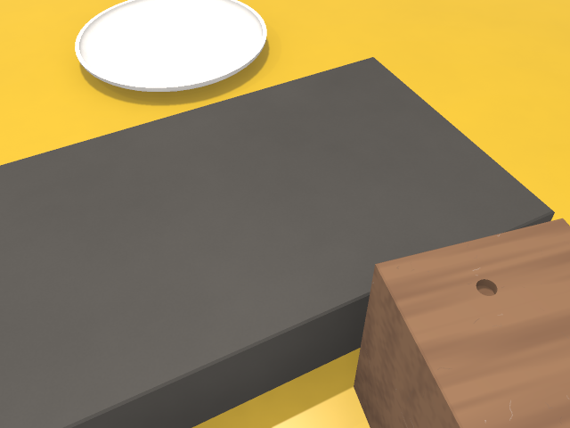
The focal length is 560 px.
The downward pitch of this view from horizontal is 46°.
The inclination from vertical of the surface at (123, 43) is 90°.
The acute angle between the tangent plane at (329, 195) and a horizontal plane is 0°.
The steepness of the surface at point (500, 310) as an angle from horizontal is 0°.
